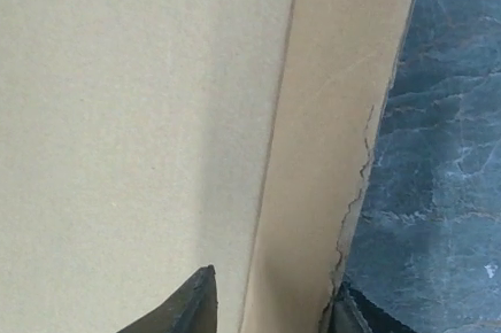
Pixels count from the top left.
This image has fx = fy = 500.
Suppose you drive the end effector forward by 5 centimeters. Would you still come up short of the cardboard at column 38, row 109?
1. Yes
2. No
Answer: 1
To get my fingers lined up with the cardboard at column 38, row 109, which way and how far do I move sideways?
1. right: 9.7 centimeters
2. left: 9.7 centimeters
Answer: 2
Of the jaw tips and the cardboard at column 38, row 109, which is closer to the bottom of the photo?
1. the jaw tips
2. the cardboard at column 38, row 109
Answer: 1
